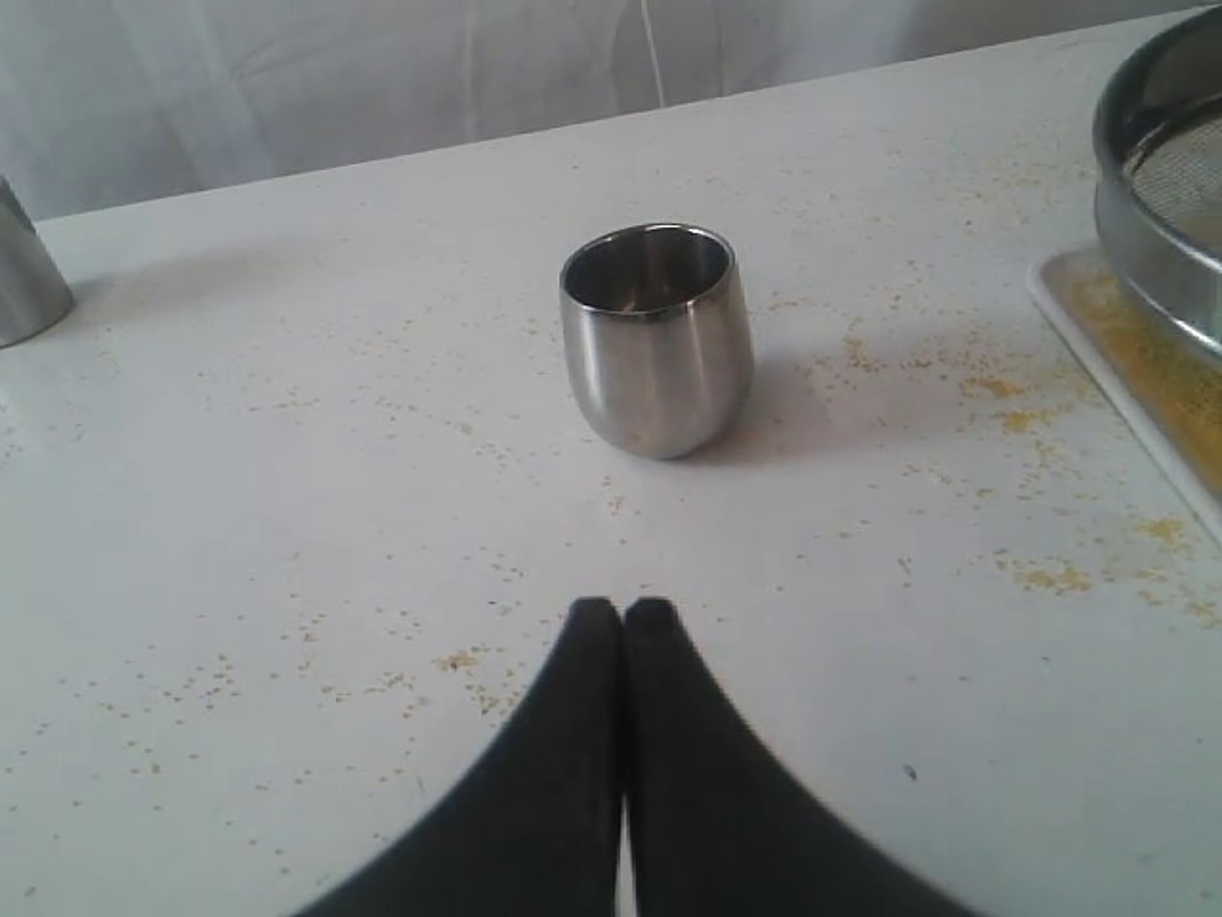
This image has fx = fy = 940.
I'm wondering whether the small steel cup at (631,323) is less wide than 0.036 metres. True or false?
False.

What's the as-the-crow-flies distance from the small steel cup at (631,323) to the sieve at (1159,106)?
Just about 26.1 centimetres.

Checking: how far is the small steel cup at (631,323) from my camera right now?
32.8 centimetres from the camera.

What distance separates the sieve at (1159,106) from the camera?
40.6 centimetres, roughly.

